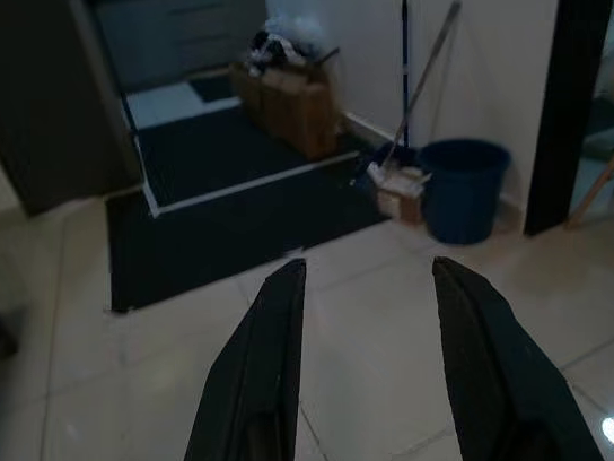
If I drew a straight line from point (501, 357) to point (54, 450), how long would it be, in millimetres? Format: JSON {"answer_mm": 1192}
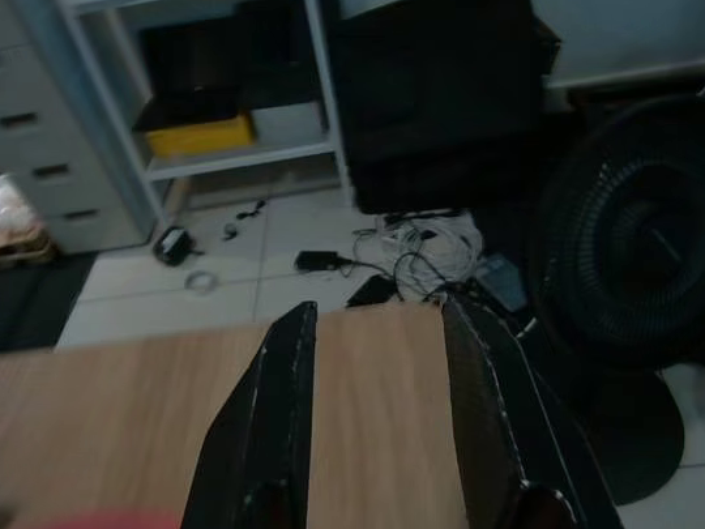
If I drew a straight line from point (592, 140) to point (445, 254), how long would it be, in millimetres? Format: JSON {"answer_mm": 636}
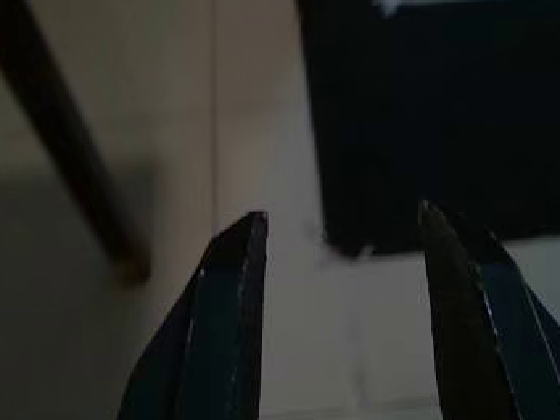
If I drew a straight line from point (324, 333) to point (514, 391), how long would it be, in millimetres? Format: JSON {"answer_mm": 777}
